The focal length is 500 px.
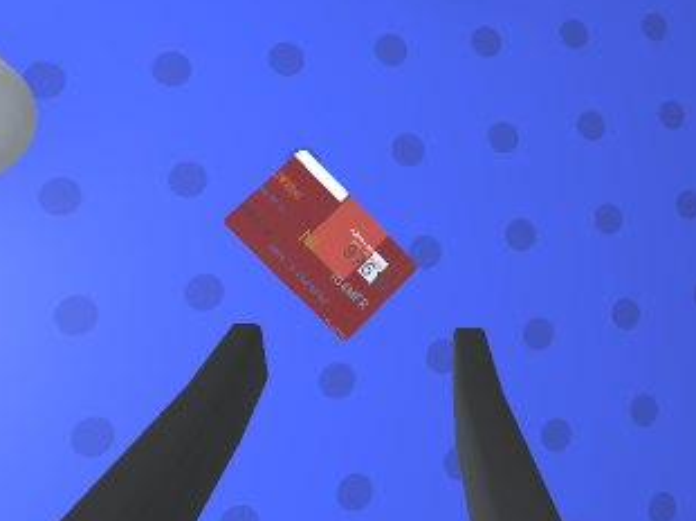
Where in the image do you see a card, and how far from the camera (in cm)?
(322, 243), 25.8 cm

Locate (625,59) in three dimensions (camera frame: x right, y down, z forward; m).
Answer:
(0.166, -0.120, 0.265)

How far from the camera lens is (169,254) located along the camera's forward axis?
0.255 meters

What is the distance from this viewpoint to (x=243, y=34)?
0.827 feet

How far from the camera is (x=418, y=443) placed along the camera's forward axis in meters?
0.265

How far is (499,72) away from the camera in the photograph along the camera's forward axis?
0.260m

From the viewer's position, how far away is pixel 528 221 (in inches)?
10.42

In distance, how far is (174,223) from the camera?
0.254 metres

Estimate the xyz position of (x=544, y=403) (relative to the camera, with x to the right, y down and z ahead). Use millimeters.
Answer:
(108, 77, 269)

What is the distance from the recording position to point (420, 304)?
0.862 ft

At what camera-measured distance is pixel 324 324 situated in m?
0.260

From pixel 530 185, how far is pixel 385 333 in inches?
4.48
